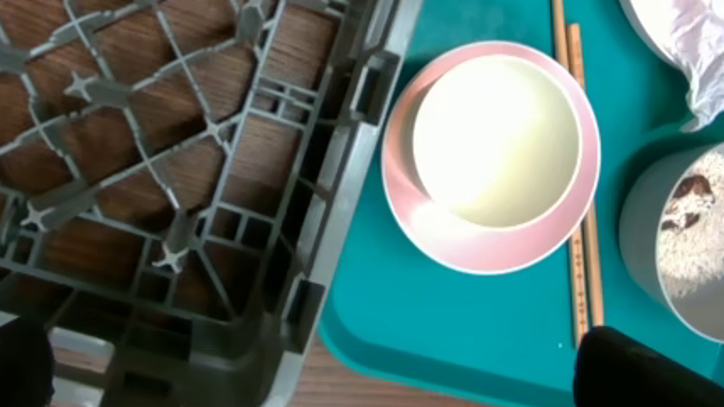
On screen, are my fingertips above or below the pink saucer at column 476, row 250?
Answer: Below.
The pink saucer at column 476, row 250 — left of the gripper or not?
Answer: No.
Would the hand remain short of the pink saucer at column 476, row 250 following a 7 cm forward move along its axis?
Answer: Yes.
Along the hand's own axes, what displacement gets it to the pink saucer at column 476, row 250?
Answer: 8.4 cm right; 9.8 cm down; 16.3 cm forward.
